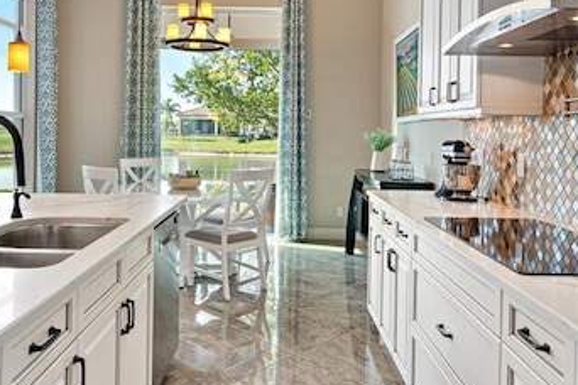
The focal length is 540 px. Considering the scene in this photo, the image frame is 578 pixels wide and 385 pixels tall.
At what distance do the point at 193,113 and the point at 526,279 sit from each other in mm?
5178

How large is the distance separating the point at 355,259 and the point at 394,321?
8.28 ft

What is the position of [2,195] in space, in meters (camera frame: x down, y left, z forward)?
(0.01, 1.54, 2.87)

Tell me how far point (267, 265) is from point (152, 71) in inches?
99.0

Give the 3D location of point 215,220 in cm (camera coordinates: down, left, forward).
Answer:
(22, 61, 447)

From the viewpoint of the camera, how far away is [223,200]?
416 centimetres

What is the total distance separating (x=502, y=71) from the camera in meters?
2.43

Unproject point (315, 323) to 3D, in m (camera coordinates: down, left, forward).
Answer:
(0.84, -0.17, 3.63)

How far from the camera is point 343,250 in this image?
5655 mm

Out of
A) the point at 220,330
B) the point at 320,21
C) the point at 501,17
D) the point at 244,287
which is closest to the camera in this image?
the point at 501,17

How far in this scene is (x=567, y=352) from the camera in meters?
1.21

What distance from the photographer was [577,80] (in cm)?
217

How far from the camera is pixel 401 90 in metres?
4.94

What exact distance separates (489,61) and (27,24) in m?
4.95

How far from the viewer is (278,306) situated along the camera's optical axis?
394 centimetres

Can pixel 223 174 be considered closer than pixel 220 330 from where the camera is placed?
No

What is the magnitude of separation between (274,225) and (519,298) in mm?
4869

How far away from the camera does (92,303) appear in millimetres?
1582

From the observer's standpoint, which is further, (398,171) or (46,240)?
(398,171)

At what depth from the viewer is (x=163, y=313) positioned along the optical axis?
2.56m

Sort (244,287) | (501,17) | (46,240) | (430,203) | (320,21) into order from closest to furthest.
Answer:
(501,17) < (46,240) < (430,203) < (244,287) < (320,21)

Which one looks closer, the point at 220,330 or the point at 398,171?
the point at 220,330

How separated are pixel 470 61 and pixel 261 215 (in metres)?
2.20
